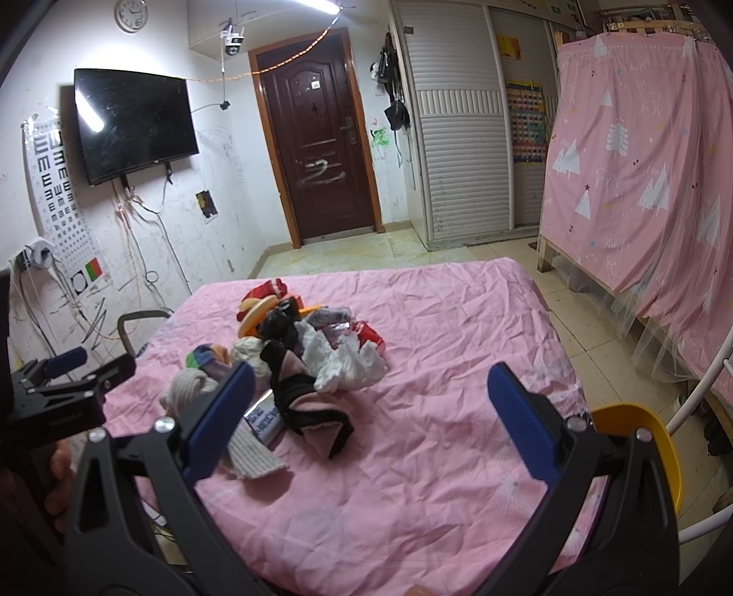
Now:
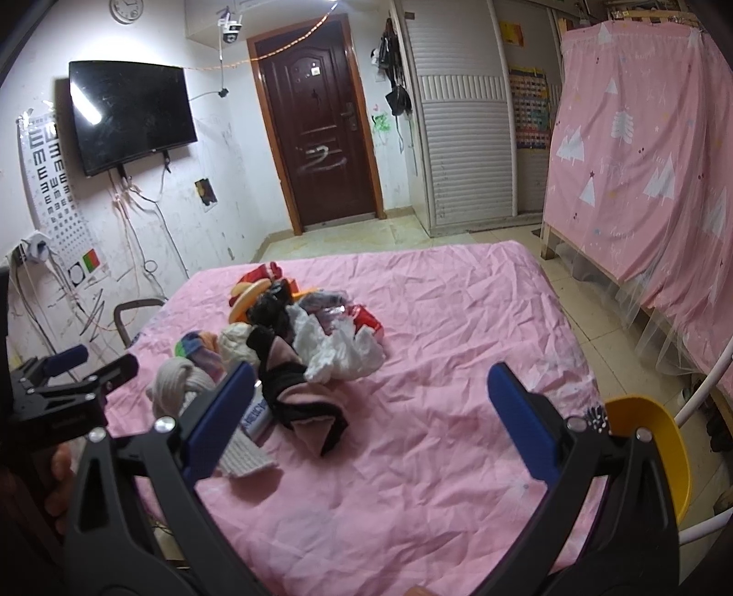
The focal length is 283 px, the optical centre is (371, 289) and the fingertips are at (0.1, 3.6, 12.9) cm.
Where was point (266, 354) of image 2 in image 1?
[279, 366]
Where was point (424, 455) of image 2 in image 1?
[423, 456]
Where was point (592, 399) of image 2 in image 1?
[577, 406]
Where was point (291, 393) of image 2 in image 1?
[302, 402]
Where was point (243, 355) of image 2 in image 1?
[255, 366]
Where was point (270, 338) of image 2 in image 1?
[282, 351]
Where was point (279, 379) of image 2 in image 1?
[290, 389]
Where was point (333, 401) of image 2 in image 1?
[340, 409]
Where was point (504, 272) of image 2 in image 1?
[497, 289]
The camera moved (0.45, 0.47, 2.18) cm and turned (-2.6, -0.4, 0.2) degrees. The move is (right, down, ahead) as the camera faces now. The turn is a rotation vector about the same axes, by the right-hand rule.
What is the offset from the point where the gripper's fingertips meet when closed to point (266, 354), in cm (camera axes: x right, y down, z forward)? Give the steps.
Same point in image 1: (279, 366)
Lens distortion: small
With the camera's turn undone = (279, 366) rotated by (2.6, 0.4, -0.2) degrees = (282, 353)
Shift in x = 282 - 266 = 16 px
Pixels from centre = 282 - 371 = -89 px
Depth = (focal length * move right - pixels from centre * move ahead) / shift = (283 * 0.45 - (-89) * 2.18) / 16 = (127.35 - (-194.02)) / 16 = 321.37 / 16 = 20.1 cm
Right of the camera ≈ -8.0 cm
Down from the camera ≈ 5.0 cm
Offset = (right, down, depth) - fingertips = (-8.0, 5.0, 20.1) - (0.1, 3.6, 12.9) = (-8.1, 1.4, 7.2) cm
Would closing now pinch that exact spot? no
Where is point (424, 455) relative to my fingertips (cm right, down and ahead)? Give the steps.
Same point in image 1: (423, 456)
Lens distortion: too large to triangulate
Estimated depth ≈ 16.1 cm
Right of the camera ≈ 3.5 cm
Down from the camera ≈ 11.0 cm
Offset = (right, down, depth) - fingertips = (3.5, 11.0, 16.1) - (0.1, 3.6, 12.9) = (3.4, 7.4, 3.2) cm
Would closing now pinch that exact spot? no
